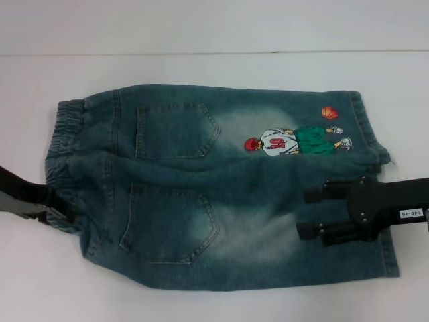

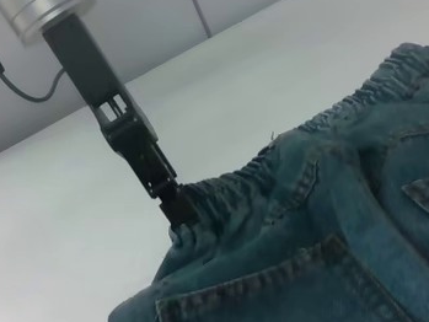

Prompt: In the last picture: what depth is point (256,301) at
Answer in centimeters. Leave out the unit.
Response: 40.0

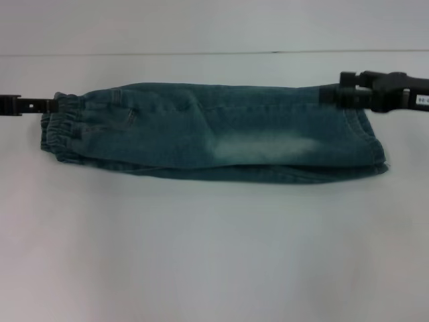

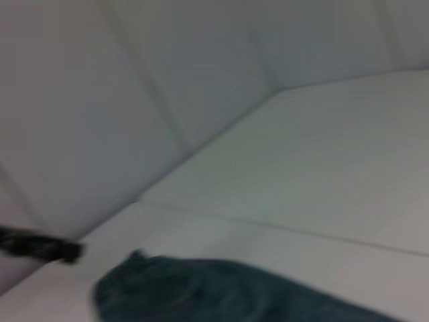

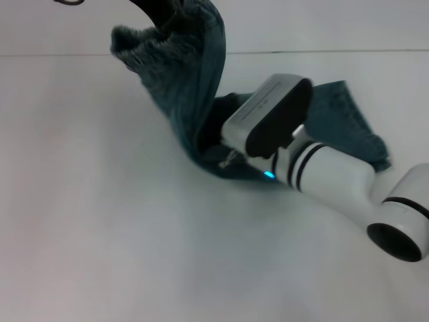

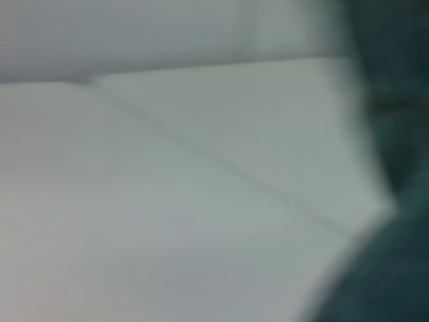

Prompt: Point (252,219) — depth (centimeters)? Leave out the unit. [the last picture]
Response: 48.5

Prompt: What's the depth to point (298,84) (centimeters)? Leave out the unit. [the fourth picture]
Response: 96.8

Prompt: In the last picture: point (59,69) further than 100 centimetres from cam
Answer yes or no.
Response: No.

